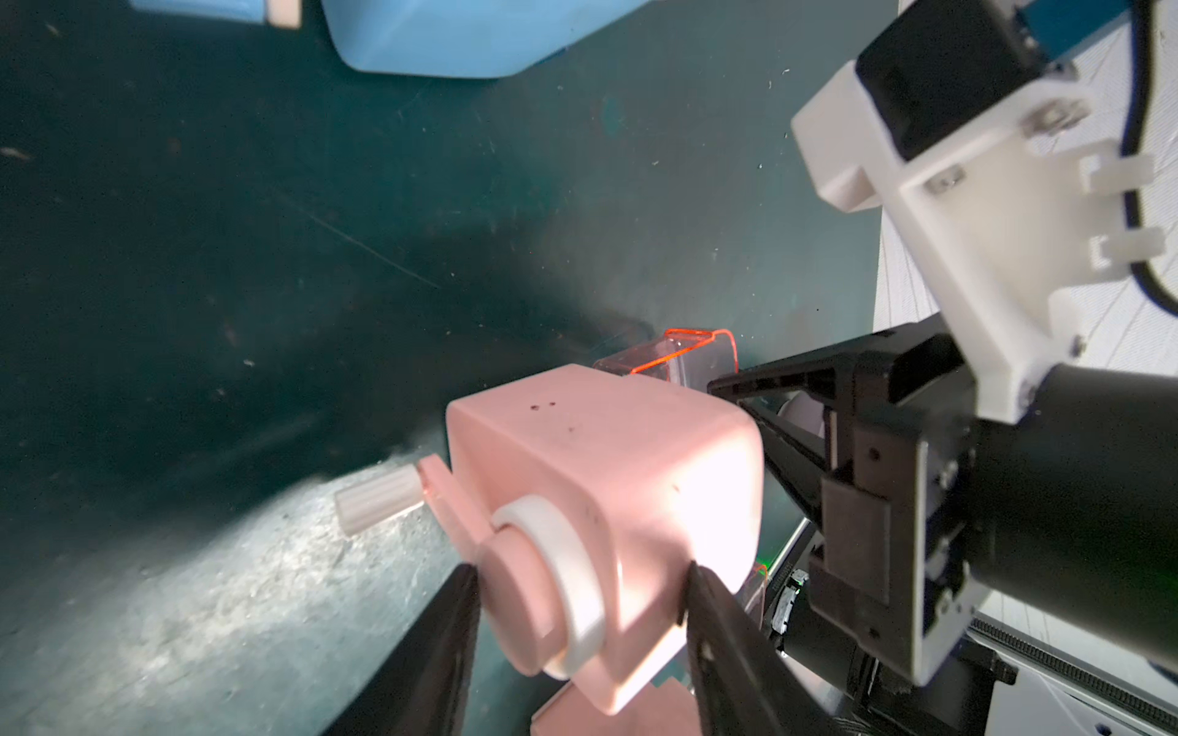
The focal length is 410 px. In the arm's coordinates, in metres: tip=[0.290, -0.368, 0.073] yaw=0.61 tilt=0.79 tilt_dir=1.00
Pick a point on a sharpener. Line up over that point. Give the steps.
Sharpener: pixel (607, 484)
Where the gripper would land: (583, 593)
Gap right in the picture ~ -0.001 m
Gap up in the picture ~ 0.029 m
Picture right, in the arm's axes = (cos(yaw), sin(yaw)) = (cos(0.61), sin(0.61)) = (0.820, 0.573)
Picture up, in the arm's axes = (-sin(yaw), cos(yaw)) = (-0.573, 0.820)
Move = gap right * picture right + gap up * picture up = -0.001 * (0.820, 0.573) + 0.029 * (-0.573, 0.820) = (-0.017, 0.023) m
Target = tip + move = (0.290, -0.368) + (-0.017, 0.023) = (0.273, -0.345) m
Length of the move = sqrt((-0.017)**2 + 0.023**2) = 0.029 m
Lined up to begin with (within 0.02 m)? 0.029 >= 0.02, so no
